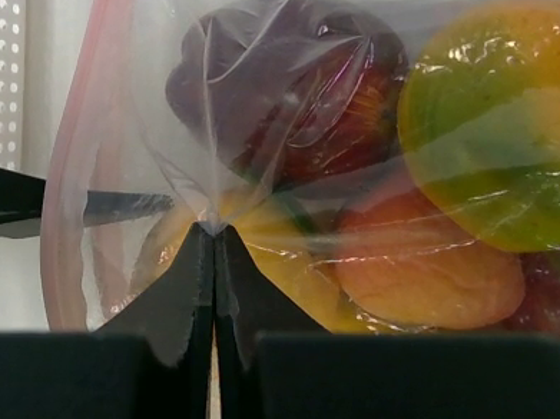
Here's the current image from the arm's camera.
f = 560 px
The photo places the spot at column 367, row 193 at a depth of 18.3cm.
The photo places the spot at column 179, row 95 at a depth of 19.5cm.
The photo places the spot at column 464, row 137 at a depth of 17.0cm.
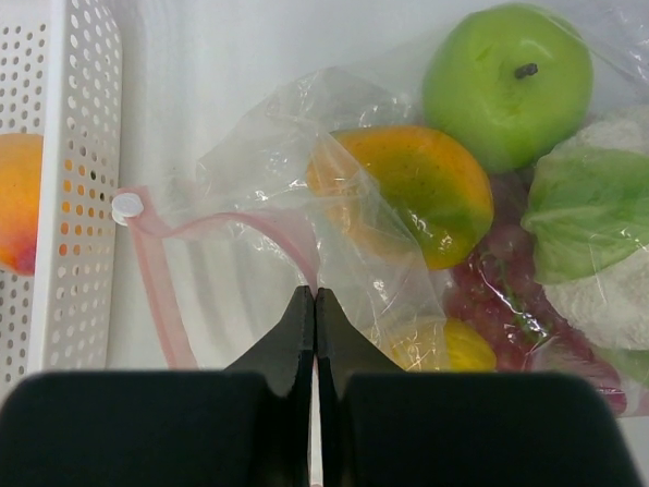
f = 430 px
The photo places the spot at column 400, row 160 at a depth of 20.7cm.
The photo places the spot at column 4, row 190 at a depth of 21.8cm.
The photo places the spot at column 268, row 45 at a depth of 28.4cm.
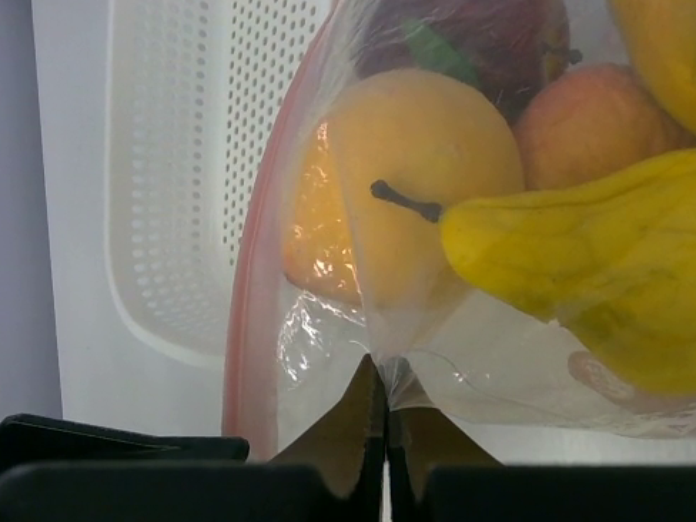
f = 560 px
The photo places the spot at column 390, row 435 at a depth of 9.1cm.
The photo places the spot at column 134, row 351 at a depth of 59.8cm.
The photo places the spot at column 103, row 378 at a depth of 65.1cm.
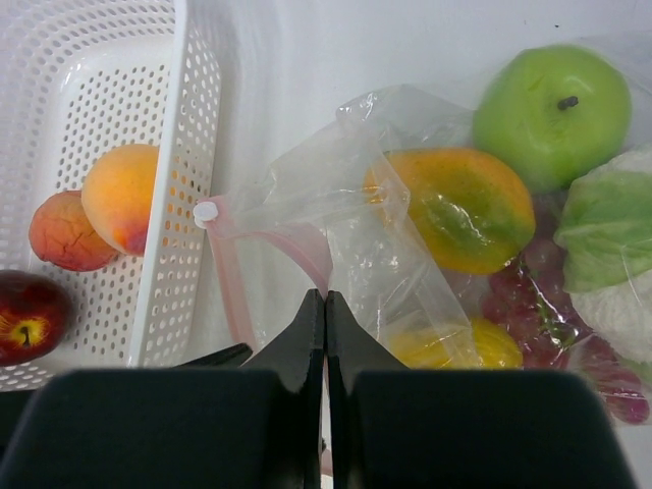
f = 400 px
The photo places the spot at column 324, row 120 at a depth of 31.6cm.
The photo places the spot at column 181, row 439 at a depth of 3.0cm.
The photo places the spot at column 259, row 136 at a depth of 33.2cm.
